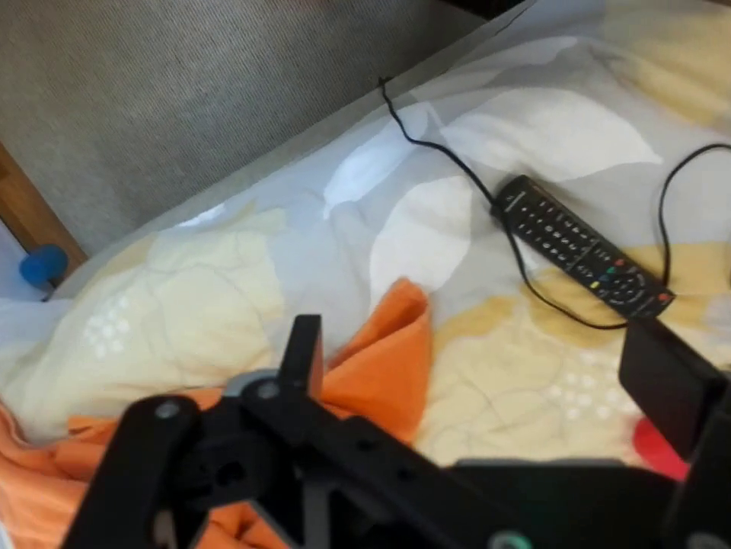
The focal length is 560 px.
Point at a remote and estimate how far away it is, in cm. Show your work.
Location: (582, 246)
Opposite edges: (501, 190), (659, 314)
Apparent size = √((659 − 501)² + (314 − 190)²) = 201 px
Actual size ≈ 21.1 cm
Distance = focal length × actual size / apparent size = 560 × 21.1 / 201 = 58.8 cm
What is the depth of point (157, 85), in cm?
117.1
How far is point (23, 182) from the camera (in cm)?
125.7
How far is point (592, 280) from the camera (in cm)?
56.3
